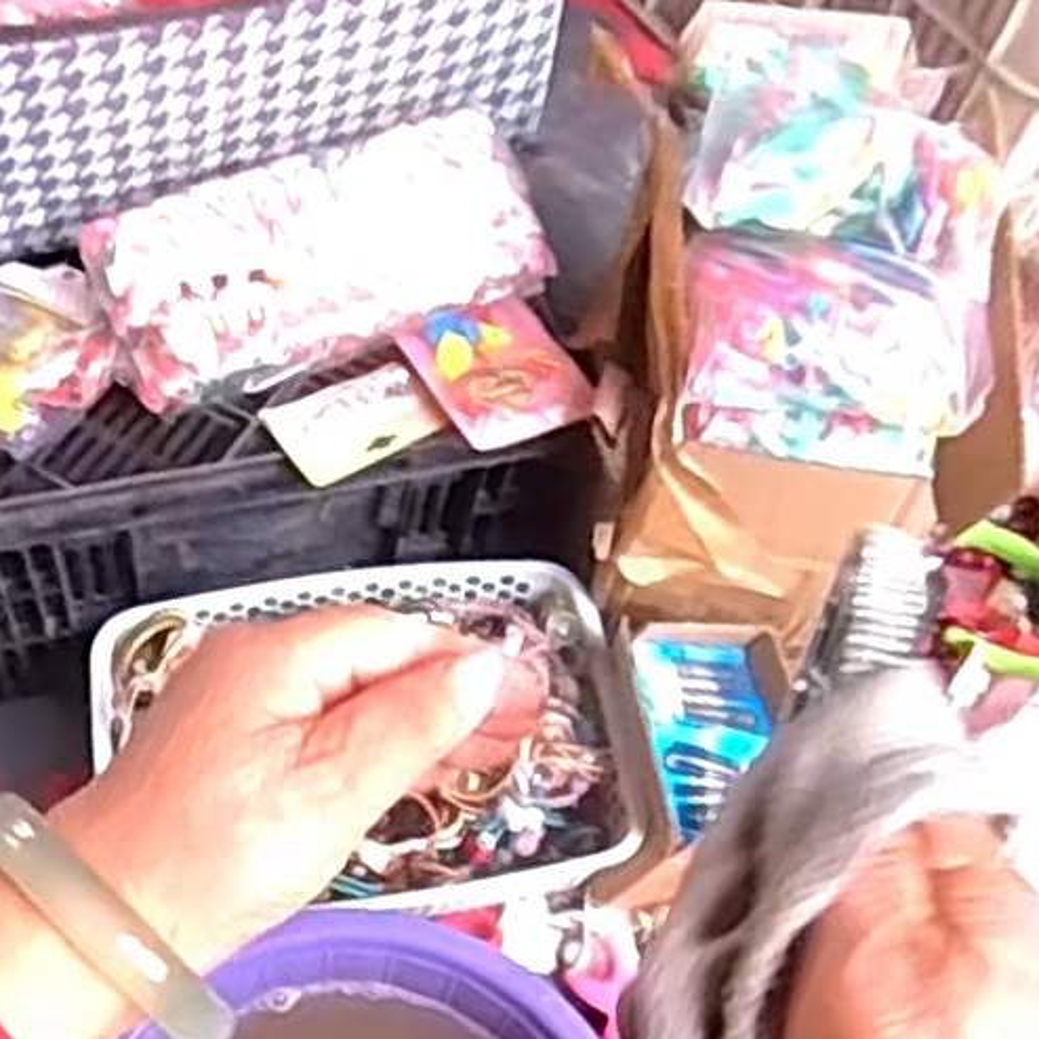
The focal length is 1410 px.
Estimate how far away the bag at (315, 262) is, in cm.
74.5
